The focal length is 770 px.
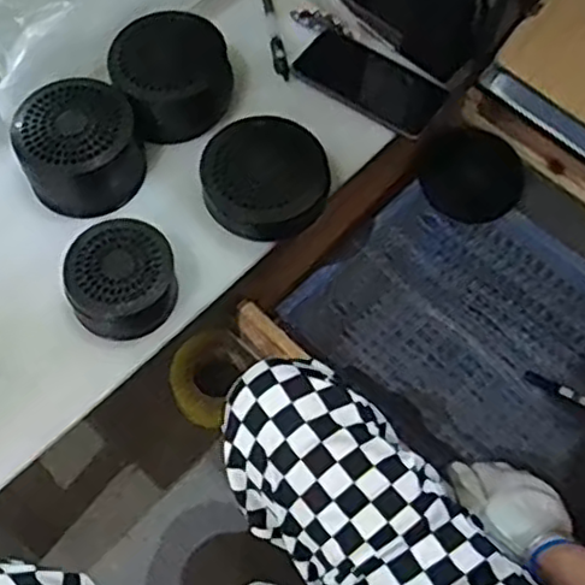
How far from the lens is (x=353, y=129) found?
0.826 m

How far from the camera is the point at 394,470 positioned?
610 mm

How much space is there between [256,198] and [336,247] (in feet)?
0.623

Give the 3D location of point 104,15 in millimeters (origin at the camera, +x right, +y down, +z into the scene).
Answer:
(-203, -295, 835)

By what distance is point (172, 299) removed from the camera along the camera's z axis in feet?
2.392

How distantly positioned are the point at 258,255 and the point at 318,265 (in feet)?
0.518

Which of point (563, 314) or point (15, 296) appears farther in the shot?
point (563, 314)

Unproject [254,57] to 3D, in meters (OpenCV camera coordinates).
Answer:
(-0.044, -0.256, 0.872)

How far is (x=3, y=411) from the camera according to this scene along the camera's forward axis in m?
0.681

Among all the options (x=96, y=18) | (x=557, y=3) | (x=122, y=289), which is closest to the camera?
(x=122, y=289)

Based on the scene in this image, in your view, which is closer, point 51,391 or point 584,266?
point 51,391

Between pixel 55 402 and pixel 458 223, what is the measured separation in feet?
1.807

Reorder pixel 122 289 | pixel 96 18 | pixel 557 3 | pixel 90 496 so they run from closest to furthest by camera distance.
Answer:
1. pixel 122 289
2. pixel 96 18
3. pixel 557 3
4. pixel 90 496

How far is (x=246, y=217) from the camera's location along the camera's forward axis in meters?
0.744

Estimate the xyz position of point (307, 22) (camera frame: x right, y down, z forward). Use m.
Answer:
(0.014, -0.299, 0.896)

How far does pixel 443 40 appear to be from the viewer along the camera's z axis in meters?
0.939

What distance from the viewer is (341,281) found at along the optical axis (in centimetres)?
92.3

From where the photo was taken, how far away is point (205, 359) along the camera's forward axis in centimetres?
109.5

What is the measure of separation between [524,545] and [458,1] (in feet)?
1.911

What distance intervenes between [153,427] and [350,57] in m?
0.551

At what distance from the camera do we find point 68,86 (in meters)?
0.761

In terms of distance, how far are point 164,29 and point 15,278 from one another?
32.1 centimetres

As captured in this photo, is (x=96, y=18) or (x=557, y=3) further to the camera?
(x=557, y=3)
